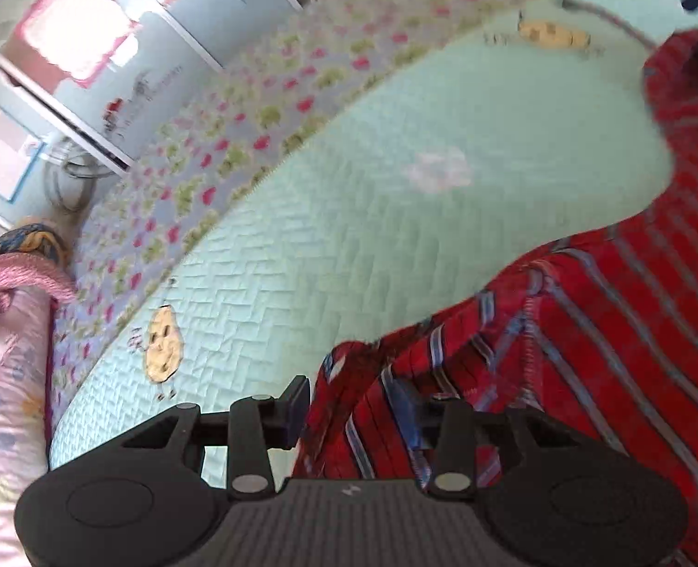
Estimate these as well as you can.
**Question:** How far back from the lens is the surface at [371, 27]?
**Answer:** 0.474 m.

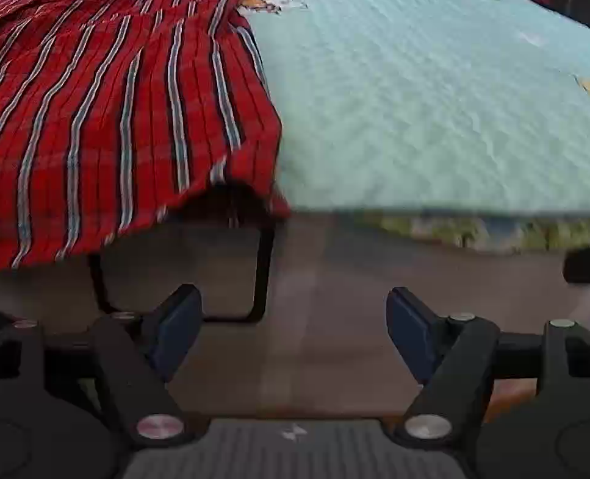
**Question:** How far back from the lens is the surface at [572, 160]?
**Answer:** 0.217 m.

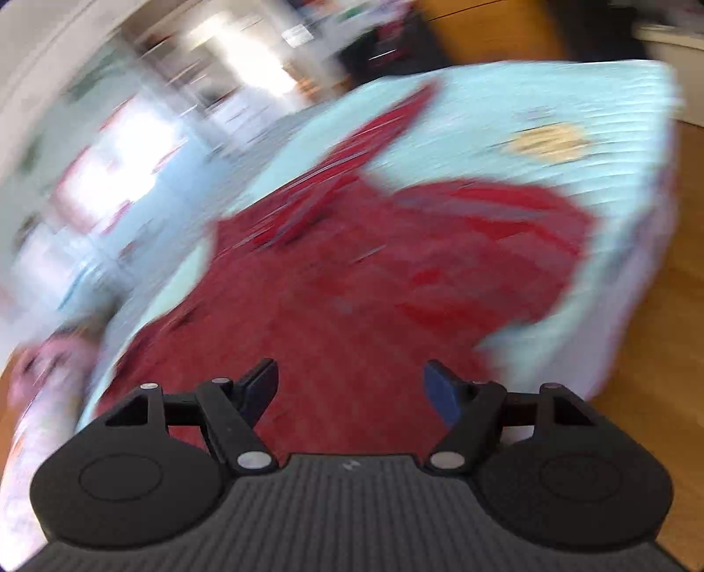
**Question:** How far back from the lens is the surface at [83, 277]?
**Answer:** 2.008 m.

